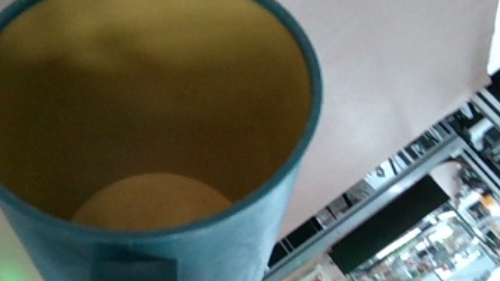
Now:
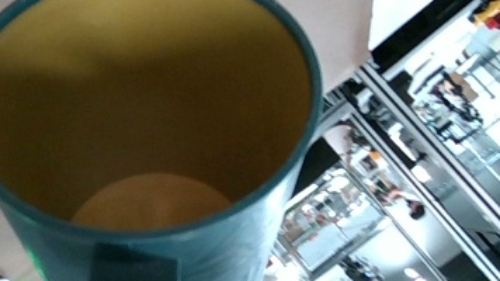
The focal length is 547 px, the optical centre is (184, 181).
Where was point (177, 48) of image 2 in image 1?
moved
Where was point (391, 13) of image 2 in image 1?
out of view
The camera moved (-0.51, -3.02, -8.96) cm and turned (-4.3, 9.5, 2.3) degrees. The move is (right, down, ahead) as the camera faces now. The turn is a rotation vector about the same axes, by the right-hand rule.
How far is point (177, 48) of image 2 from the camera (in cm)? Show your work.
Same point in image 1: it moved, so can't triangulate
Depth ≈ 14.7 cm
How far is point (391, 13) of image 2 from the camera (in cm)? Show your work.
Same point in image 1: out of view, so can't triangulate
Depth ≈ 134.7 cm
